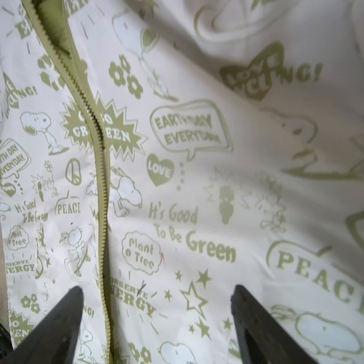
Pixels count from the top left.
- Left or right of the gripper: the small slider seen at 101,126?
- left
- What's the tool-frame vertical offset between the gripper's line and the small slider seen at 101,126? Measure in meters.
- up: 0.042 metres
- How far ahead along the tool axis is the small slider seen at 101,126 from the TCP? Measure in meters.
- 0.144 metres
